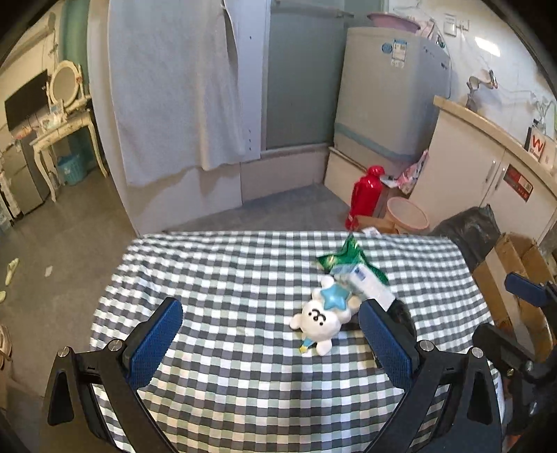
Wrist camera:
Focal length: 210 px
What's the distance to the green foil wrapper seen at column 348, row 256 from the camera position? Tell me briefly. Close to 25.6 cm.
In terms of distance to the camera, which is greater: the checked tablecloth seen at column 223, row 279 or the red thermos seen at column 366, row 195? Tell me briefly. It would be the red thermos.
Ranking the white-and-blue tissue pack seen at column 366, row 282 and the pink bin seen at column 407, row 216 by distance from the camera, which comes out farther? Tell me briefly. The pink bin is deeper.
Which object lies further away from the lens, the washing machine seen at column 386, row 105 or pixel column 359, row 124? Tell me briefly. Farther: pixel column 359, row 124
